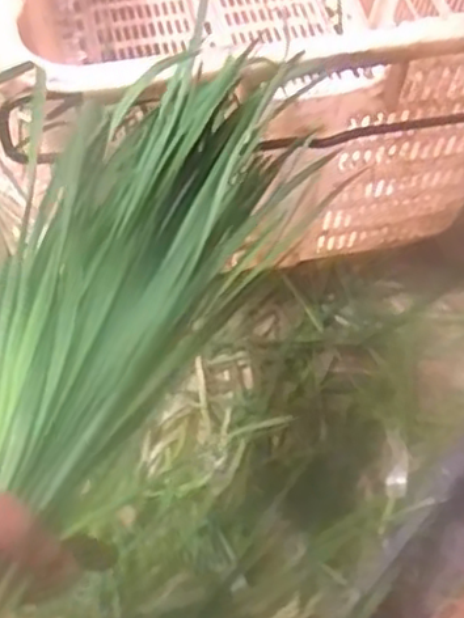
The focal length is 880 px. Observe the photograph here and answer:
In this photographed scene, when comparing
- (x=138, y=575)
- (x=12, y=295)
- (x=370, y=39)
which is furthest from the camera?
(x=138, y=575)

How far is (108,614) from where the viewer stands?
28.08 inches

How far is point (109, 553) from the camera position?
2.485 ft

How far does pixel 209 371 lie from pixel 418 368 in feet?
0.70

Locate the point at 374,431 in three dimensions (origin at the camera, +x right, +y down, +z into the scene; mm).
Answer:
(132, 112, 863)

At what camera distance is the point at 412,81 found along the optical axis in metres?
0.69

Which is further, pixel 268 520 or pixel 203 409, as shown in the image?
pixel 203 409

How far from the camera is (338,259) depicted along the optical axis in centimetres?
97.2

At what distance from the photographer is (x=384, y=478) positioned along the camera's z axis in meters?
0.82

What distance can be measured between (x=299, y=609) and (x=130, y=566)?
5.43 inches

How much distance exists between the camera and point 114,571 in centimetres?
73.8

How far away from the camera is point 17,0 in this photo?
25.19 inches

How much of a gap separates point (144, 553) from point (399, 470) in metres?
0.24

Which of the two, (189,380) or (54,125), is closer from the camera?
(54,125)

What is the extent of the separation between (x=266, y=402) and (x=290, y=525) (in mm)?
140

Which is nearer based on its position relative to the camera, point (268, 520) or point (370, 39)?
point (370, 39)

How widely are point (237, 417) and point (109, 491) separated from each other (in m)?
0.14

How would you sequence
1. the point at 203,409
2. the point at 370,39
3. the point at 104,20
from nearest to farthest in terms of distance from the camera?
the point at 370,39 → the point at 203,409 → the point at 104,20

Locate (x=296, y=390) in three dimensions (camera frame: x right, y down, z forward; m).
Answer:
(0.062, 0.078, 0.890)

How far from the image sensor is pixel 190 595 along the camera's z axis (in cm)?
72.0

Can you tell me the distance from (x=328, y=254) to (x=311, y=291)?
0.05m

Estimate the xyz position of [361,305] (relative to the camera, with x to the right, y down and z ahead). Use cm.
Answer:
(13.6, -0.6, 95.2)

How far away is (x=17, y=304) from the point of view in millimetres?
476
